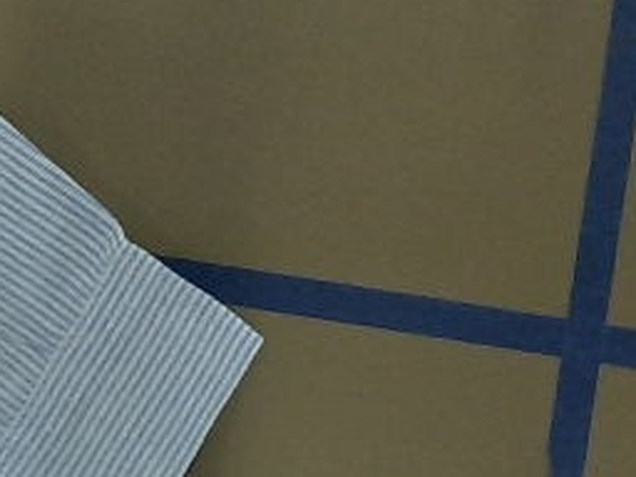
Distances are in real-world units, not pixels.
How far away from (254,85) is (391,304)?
0.216ft

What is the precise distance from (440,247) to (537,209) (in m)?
0.03

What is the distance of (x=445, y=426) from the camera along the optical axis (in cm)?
29.8

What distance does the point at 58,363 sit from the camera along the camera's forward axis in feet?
0.96

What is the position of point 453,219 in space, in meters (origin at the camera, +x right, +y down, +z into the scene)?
(0.034, -0.005, 0.296)

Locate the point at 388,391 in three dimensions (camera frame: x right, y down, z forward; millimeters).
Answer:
(18, 39, 297)

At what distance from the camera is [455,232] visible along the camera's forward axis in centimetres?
29.7

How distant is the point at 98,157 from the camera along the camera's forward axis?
0.960ft

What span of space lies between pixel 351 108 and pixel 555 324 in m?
0.07

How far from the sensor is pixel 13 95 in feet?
0.95

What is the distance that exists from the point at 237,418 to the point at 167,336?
0.091 feet

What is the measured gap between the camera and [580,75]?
0.30m

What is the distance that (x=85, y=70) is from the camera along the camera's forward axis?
0.29 meters

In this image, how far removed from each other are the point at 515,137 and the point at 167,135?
8.9 centimetres

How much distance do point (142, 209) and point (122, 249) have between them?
1.2 centimetres

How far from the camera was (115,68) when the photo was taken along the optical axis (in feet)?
0.96

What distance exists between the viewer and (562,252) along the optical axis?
0.30 m

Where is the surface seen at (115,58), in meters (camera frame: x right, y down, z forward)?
(-0.052, -0.046, 0.291)
